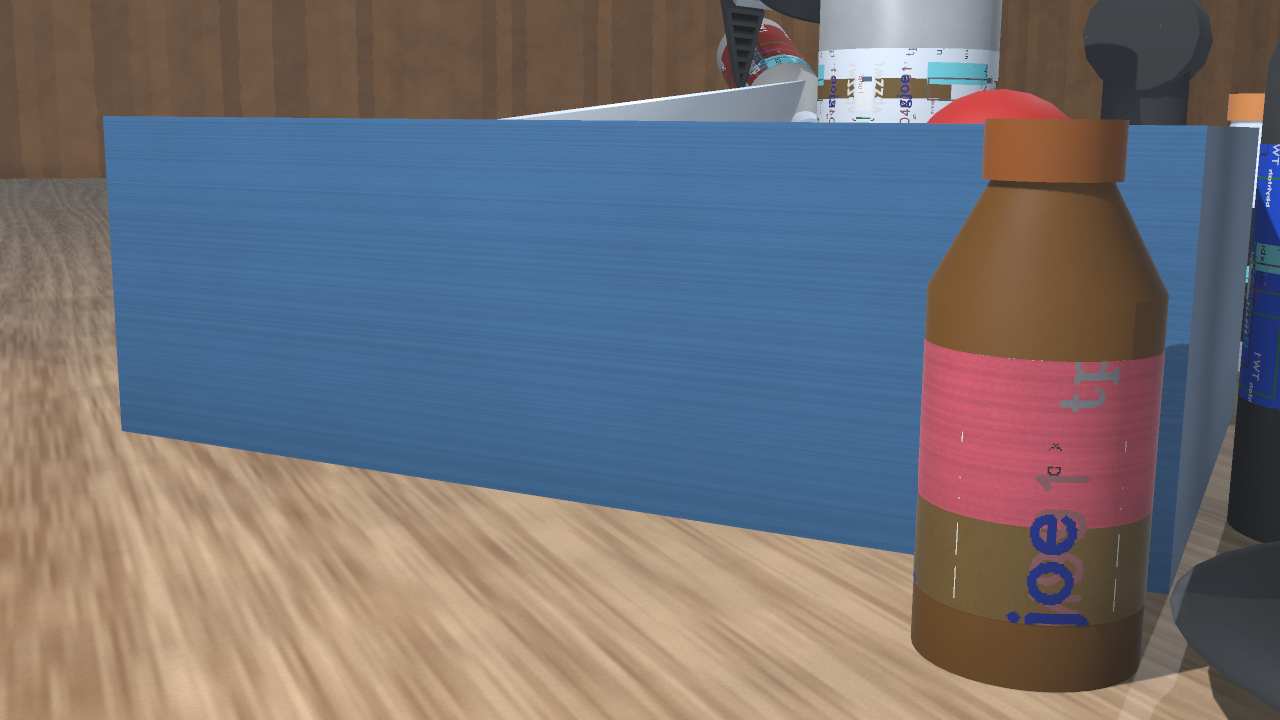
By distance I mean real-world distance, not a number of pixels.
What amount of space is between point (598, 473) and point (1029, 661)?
0.168m

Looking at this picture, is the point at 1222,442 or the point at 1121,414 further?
the point at 1222,442

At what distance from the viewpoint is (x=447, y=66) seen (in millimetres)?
2961

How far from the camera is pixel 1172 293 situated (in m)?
0.334

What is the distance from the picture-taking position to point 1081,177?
0.908ft

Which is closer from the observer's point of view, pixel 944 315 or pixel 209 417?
pixel 944 315

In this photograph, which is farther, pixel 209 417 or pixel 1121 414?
pixel 209 417

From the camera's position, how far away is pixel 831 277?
37.5 centimetres

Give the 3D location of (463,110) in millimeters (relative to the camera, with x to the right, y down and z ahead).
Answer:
(-397, -561, 2993)

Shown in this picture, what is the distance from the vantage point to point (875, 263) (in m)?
0.368

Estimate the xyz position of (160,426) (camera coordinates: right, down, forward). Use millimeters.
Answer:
(-182, 25, 506)

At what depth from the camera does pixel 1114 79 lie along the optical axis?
93.8 centimetres

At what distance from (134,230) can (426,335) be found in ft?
0.445

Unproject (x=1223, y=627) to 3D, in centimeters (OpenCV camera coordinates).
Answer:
(12.3, 5.7, 28.2)

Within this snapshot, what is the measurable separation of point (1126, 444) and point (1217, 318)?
168 millimetres

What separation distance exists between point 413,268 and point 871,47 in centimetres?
28.5

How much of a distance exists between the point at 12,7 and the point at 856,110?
2.421m

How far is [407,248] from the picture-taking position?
0.441 meters

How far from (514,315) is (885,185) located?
12.8cm

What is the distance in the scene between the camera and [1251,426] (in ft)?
1.288

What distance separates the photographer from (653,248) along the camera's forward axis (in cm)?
39.9

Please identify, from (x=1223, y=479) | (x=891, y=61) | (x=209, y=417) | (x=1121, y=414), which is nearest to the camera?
(x=1121, y=414)

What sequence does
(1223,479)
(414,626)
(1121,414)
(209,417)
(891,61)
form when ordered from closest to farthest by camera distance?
(1121,414) < (414,626) < (1223,479) < (209,417) < (891,61)
